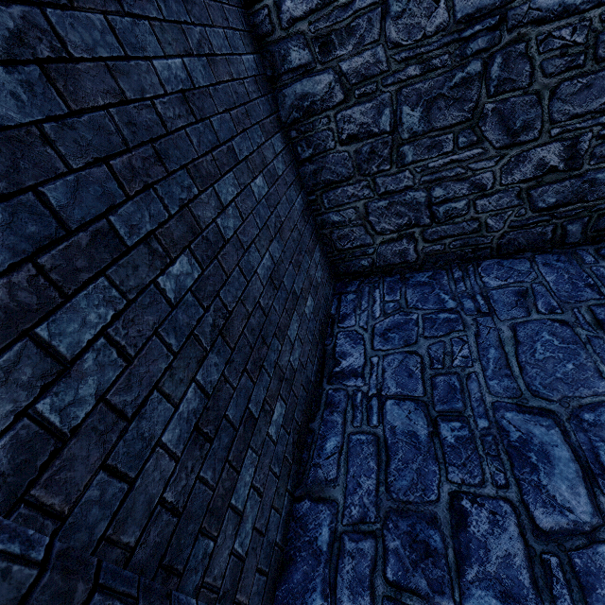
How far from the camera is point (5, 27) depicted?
3.62ft

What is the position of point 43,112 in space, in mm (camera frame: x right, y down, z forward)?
(-1015, -744, 1188)

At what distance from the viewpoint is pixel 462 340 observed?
337 centimetres

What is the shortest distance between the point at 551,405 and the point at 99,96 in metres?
3.75

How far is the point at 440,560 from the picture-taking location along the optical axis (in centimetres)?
205

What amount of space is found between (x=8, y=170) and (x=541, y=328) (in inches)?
164

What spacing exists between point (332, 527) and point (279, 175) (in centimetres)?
339

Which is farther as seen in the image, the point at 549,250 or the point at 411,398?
the point at 549,250

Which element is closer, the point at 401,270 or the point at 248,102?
the point at 248,102

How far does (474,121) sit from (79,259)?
13.0 ft

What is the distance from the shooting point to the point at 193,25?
2.22 m

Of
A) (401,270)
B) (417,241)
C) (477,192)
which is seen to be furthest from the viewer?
(401,270)

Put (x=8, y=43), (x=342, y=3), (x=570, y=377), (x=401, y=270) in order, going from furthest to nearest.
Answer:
(x=401, y=270)
(x=342, y=3)
(x=570, y=377)
(x=8, y=43)

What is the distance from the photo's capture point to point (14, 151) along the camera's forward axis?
3.54ft

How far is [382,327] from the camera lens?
3951 millimetres

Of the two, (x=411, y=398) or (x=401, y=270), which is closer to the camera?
(x=411, y=398)

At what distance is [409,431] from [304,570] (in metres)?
1.37

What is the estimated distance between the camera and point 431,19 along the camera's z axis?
9.59ft

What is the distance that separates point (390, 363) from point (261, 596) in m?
2.31

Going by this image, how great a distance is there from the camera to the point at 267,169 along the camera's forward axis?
311 cm

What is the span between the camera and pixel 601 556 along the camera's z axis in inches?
72.0

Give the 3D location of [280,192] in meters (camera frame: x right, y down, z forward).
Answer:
(-0.25, -1.22, 3.34)

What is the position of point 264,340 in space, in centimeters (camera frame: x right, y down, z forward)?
(-32, 32, 256)
